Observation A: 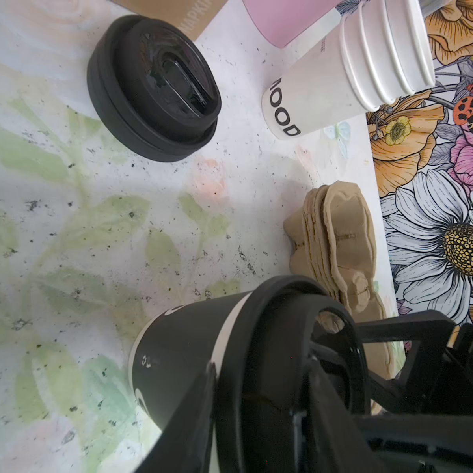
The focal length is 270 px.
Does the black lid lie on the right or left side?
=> left
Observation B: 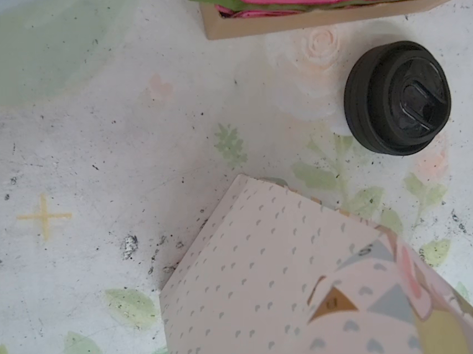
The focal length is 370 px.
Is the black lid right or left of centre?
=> right
